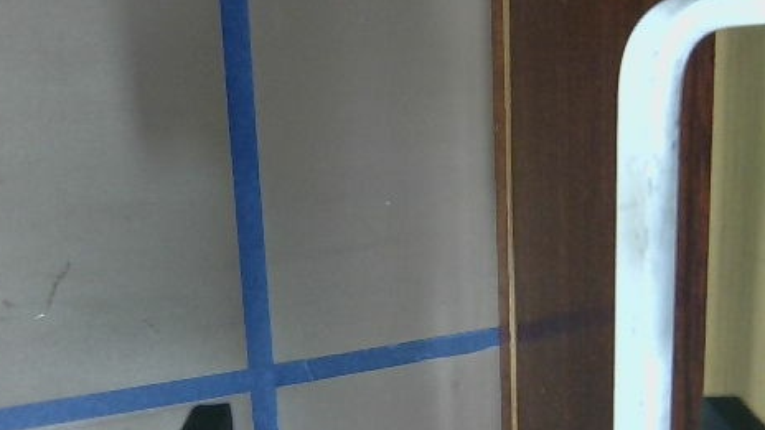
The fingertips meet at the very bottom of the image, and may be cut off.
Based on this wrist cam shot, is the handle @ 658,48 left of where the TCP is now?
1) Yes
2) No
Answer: 2
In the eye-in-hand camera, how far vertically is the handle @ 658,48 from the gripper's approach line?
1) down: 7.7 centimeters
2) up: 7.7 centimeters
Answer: 2
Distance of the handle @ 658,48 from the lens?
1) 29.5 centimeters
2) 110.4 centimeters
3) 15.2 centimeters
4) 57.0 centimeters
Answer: 3
